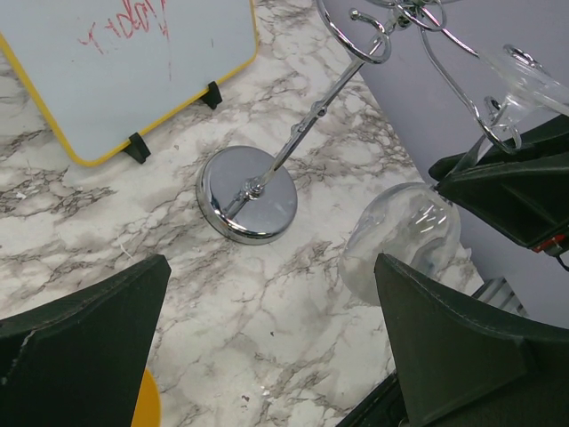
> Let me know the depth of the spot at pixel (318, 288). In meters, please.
0.497 m
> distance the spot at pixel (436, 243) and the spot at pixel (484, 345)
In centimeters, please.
16.6 cm
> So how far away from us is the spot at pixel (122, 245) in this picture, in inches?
15.6 in
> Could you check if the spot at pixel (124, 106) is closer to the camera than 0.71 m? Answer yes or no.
yes
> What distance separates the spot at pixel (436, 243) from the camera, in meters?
0.224 m
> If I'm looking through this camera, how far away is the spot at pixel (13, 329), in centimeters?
7.2 cm
